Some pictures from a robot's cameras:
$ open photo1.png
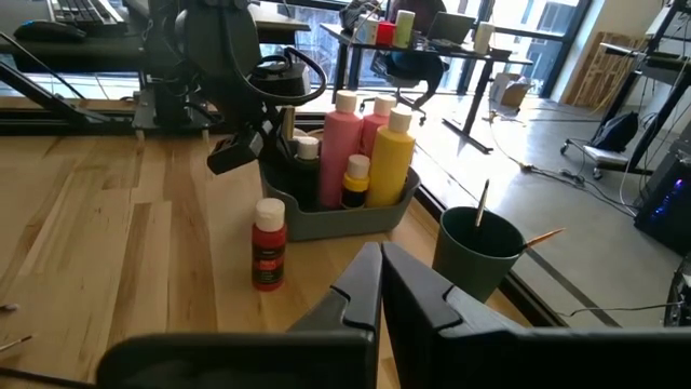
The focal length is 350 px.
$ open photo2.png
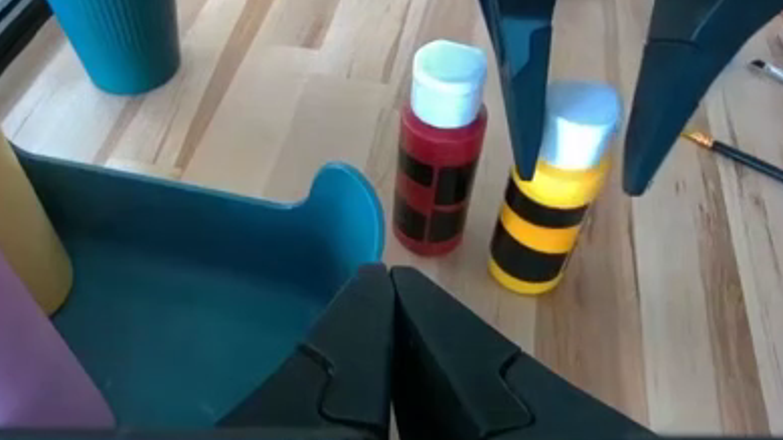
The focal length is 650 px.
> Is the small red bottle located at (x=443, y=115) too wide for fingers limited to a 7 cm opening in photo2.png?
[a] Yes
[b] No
[b]
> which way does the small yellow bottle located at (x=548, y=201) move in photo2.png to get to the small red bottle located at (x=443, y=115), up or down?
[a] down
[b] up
[b]
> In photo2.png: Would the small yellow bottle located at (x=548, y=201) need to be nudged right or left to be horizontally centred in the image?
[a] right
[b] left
[b]
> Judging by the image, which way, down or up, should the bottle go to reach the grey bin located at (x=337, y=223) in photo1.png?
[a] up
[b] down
[b]
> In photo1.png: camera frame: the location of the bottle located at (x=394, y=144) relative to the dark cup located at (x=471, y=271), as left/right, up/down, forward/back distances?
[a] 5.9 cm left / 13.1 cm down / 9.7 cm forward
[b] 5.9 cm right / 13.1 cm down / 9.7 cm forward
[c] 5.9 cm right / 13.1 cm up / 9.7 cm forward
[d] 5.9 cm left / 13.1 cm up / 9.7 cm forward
[d]
